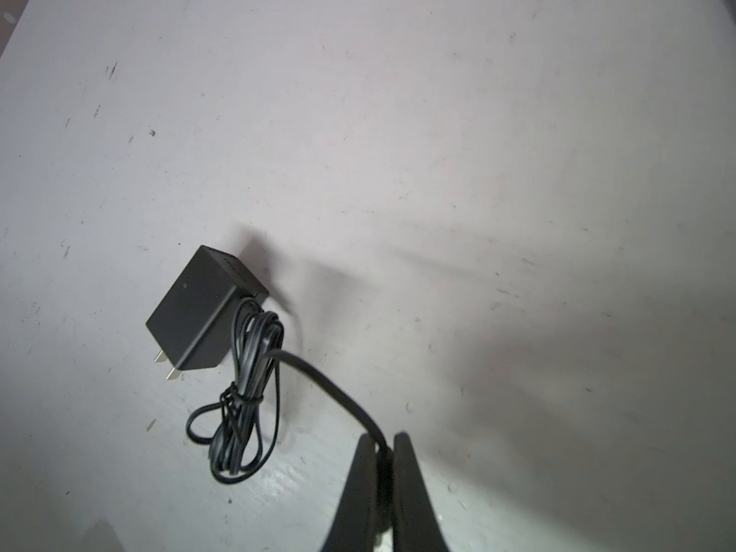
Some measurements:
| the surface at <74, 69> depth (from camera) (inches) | 12.1 |
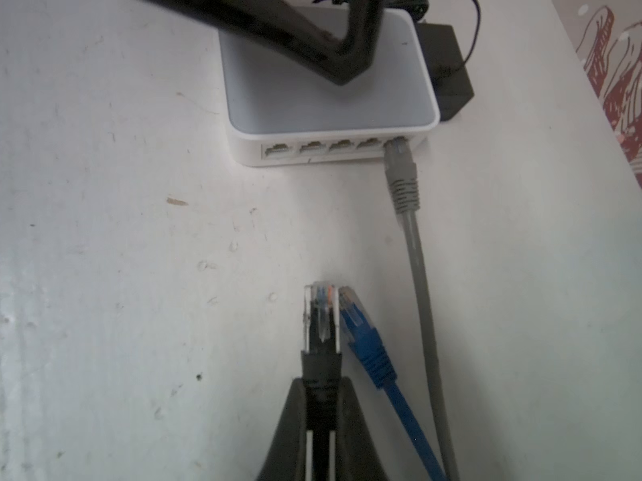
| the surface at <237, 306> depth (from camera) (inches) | 4.6 |
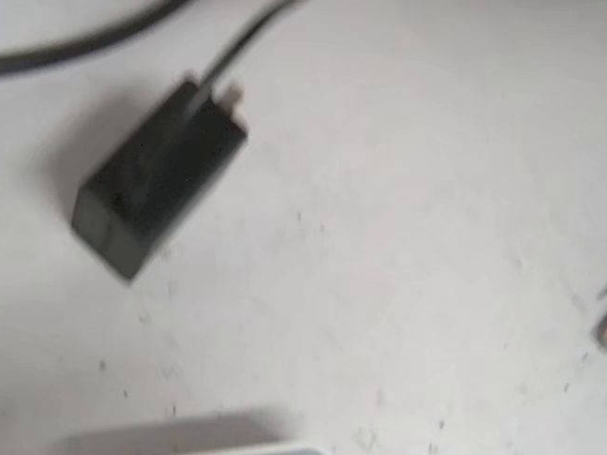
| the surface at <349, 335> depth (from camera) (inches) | 8.8 |
